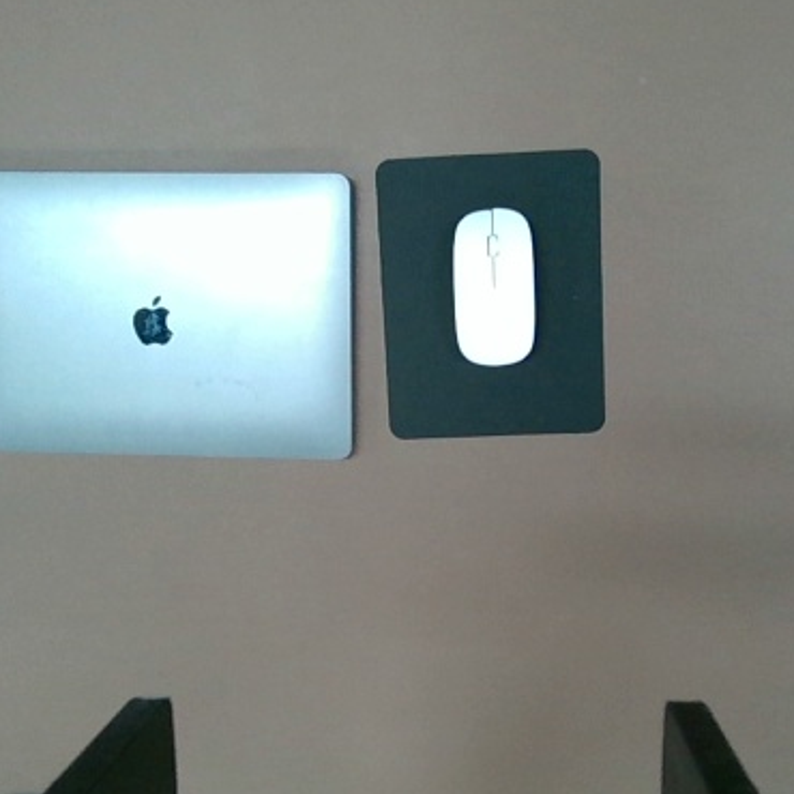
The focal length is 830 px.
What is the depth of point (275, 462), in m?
0.65
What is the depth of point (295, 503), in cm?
65.2
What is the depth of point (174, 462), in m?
0.65
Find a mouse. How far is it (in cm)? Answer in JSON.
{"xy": [494, 247], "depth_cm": 60.8}
